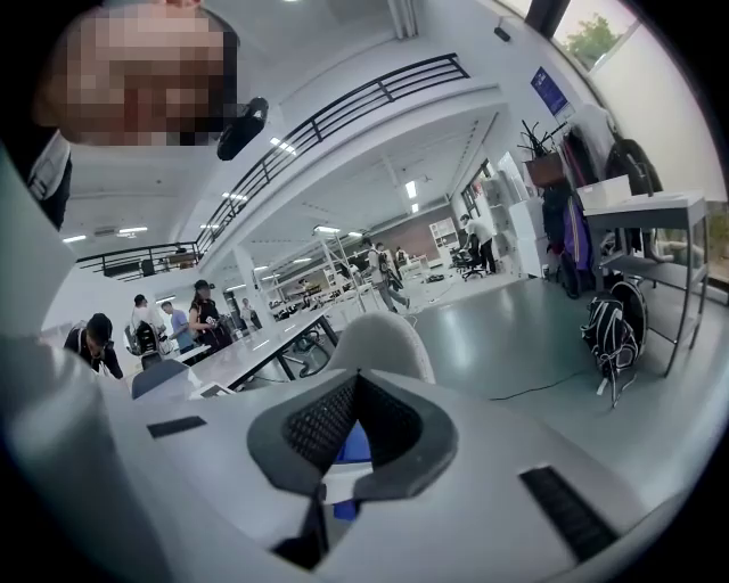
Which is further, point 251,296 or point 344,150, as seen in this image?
point 251,296

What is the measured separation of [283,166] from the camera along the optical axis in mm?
2634

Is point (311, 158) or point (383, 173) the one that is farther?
point (383, 173)

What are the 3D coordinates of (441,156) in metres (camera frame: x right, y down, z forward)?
(1.695, -2.852, 3.052)

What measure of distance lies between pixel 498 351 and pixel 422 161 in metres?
3.766

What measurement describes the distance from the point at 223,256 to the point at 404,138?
4.404 m

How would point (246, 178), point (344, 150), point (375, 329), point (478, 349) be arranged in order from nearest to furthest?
point (375, 329) → point (478, 349) → point (344, 150) → point (246, 178)

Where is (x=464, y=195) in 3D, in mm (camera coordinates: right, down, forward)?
(3150, -2876, 4594)

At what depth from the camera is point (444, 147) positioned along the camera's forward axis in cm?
270.2

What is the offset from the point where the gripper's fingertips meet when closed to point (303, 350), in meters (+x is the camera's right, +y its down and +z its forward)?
(-0.898, 0.901, 2.309)

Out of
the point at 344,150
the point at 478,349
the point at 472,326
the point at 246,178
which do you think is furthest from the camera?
the point at 246,178

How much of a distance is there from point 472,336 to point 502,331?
11.55 inches

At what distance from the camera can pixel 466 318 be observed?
1.893 m

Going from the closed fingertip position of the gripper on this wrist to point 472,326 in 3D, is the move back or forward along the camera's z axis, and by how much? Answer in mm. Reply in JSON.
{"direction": "forward", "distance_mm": 1558}

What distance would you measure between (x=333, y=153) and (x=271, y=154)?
5.129 feet

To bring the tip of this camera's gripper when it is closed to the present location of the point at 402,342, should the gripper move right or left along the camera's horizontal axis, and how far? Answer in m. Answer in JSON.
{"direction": "right", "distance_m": 0.063}

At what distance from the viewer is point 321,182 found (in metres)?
2.404

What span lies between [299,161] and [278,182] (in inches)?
19.50

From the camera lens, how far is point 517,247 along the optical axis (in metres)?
2.119

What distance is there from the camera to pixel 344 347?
0.375m

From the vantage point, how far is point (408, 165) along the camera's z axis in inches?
124.10

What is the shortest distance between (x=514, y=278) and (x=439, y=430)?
351.0cm

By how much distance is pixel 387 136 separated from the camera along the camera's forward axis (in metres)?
1.814

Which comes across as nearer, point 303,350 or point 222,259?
point 303,350

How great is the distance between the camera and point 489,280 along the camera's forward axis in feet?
9.818

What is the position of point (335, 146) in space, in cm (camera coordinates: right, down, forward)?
(-39.8, -196.2, 199.6)

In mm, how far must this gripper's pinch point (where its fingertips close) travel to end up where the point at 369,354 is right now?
220
